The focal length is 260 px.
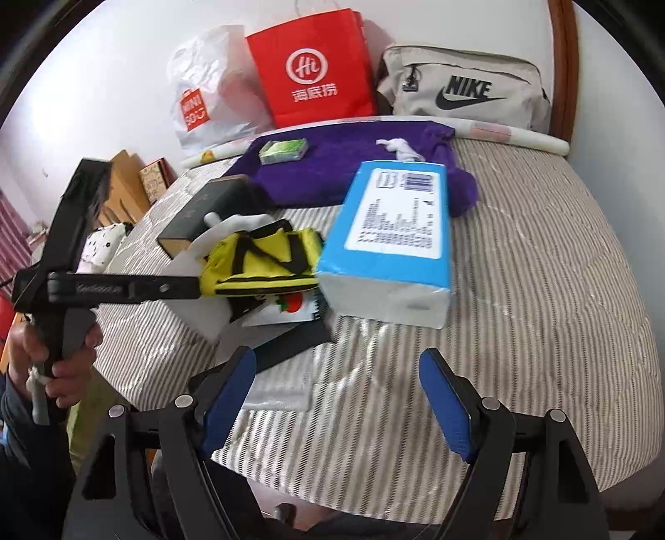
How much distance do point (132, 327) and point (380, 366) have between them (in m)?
0.306

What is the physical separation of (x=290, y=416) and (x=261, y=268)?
116mm

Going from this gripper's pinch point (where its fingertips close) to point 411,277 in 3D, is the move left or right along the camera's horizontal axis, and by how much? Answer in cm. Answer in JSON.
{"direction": "right", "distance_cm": 4.2}

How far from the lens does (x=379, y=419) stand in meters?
0.155

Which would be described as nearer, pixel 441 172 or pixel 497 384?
pixel 497 384

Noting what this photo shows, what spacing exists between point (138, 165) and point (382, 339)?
1139 millimetres

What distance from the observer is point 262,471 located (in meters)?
0.141

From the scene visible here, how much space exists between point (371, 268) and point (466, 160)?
12.10 inches

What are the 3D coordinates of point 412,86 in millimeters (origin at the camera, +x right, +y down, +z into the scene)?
(140, -370, 363)

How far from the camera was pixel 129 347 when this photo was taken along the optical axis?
230 mm

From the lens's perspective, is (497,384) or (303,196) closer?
(497,384)

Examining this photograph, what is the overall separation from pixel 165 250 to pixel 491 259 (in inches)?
14.22

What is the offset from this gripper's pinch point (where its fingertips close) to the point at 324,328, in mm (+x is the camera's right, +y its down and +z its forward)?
(-12, 0, 74)

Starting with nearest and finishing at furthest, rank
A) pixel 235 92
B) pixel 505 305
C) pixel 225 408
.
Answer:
pixel 225 408
pixel 505 305
pixel 235 92

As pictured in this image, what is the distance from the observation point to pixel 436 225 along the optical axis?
16.7 cm

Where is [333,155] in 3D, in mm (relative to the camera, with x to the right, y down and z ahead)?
(-8, -210, 387)

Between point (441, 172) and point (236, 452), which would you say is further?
point (441, 172)

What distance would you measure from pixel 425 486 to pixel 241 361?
14.0 cm

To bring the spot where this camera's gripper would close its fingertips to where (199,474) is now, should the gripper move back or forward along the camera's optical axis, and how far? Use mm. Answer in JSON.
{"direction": "back", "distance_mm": 87}

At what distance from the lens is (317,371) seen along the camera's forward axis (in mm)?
183

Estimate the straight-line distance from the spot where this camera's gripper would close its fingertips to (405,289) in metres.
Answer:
0.056

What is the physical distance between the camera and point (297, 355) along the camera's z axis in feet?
0.636

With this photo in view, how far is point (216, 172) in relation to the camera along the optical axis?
1.565 ft

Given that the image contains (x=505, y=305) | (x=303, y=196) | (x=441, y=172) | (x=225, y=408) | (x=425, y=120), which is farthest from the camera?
(x=425, y=120)

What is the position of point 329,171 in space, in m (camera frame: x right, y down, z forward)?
(-0.013, -0.162, 0.350)

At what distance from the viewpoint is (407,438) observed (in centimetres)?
14.3

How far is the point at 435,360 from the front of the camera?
97mm
